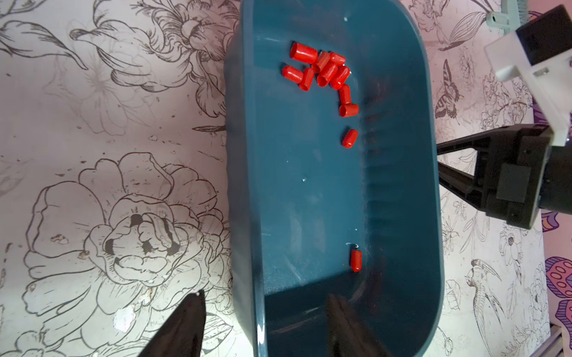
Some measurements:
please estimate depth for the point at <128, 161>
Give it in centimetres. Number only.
13.7
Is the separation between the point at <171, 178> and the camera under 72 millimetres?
No.
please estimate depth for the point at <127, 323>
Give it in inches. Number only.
5.3
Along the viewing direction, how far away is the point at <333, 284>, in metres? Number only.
0.218
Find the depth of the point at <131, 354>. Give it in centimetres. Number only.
13.5
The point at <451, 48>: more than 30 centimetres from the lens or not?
Yes.
